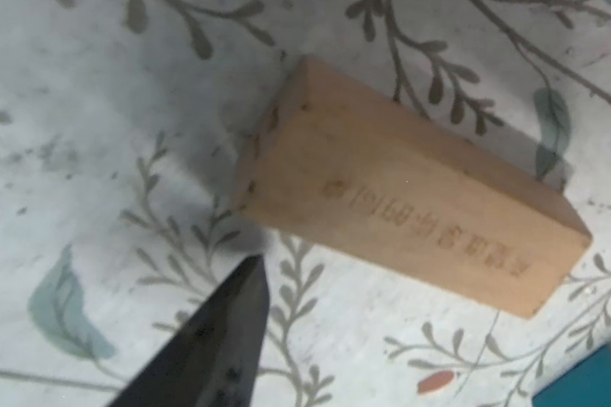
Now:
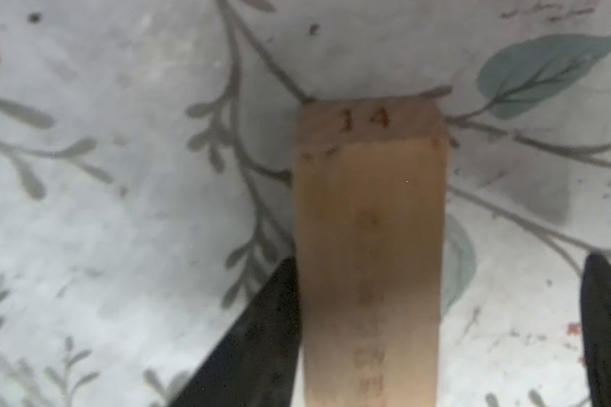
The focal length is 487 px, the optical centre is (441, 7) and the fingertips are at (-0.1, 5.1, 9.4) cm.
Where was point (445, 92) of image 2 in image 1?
out of view
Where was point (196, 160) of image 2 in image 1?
[351, 28]
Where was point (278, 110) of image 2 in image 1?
out of view
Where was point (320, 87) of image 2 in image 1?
out of view
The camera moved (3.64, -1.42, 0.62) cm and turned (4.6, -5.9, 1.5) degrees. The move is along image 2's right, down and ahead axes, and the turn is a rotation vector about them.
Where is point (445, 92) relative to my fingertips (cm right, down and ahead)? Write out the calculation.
Match in image 1: out of view, so can't triangulate
Depth by eye ≈ 9.3 cm
Right of the camera = (x − centre x) × depth / focal length = (445 − 441) × 9.3 / 487 = 0.1 cm
Down from the camera = (y − centre y) × depth / focal length = (92 − 7) × 9.3 / 487 = 1.6 cm
From the fingertips = (right, down, depth) − fingertips = (0.1, 1.6, 9.3) − (-0.1, 5.1, 9.4) = (0.2, -3.5, -0.1) cm
Would closing now pinch that exact spot? no
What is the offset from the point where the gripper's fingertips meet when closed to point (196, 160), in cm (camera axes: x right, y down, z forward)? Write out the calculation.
Match in image 1: (351, 28)
Lens distortion: small
With the camera's turn undone = (351, 28) rotated by (-4.6, 5.9, -1.5) degrees = (403, 69)
Disparity in x = 403 − 196 = 207 px
Pixels from centre = 403 − 441 = -38 px
Depth = (focal length × move right − pixels from centre × move ahead) / disparity = (487 × 3.64 − (-38) × 0.62) / 207 = (1772.68 − (-23.56)) / 207 = 1796.24 / 207 = 8.7 cm
Right of the camera = (x − centre x) × depth / focal length = (196 − 441) × 8.7 / 487 = -4.4 cm
Down from the camera = (y − centre y) × depth / focal length = (160 − 7) × 8.7 / 487 = 2.7 cm
From the fingertips = (right, down, depth) − fingertips = (-4.4, 2.7, 8.7) − (-0.1, 5.1, 9.4) = (-4.3, -2.4, -0.7) cm
Would closing now pinch that exact spot? no
